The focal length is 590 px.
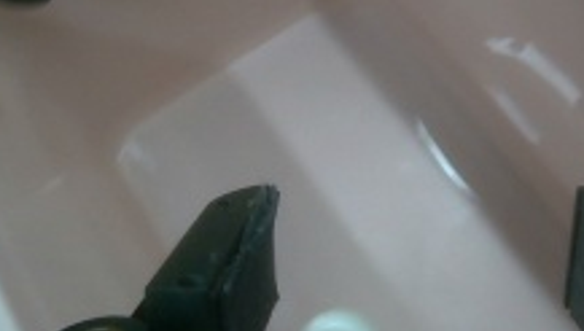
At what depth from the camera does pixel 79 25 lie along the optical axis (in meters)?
0.220

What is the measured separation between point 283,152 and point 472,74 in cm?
8.9

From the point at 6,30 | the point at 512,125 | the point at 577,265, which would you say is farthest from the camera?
the point at 512,125

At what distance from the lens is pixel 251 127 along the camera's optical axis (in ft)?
0.896

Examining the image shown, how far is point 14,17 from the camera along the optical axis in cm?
20.2

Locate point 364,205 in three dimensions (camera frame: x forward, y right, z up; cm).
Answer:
(24.9, 3.2, -1.7)

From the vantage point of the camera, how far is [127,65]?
0.816ft

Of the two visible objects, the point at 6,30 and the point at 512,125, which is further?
the point at 512,125

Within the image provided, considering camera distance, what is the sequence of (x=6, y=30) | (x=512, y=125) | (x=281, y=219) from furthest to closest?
1. (x=281, y=219)
2. (x=512, y=125)
3. (x=6, y=30)

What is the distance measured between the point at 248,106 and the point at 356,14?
6.8 cm

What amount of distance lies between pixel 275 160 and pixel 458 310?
4.04 inches

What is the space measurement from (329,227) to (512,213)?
77 mm

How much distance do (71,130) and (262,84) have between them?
0.085 m

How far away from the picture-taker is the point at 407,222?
243 millimetres

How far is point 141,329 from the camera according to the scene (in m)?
0.070

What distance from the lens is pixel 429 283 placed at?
23.3 cm

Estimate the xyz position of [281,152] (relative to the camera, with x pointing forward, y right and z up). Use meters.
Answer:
(0.266, -0.004, 0.006)

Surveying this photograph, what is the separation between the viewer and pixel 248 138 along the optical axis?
0.891ft

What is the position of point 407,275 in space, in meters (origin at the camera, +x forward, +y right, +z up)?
(0.236, 0.048, -0.045)

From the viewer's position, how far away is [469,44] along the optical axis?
0.235 metres

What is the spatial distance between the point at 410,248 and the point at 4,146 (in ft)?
0.495

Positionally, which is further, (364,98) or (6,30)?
(364,98)

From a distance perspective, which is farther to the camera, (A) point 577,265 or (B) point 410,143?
(B) point 410,143
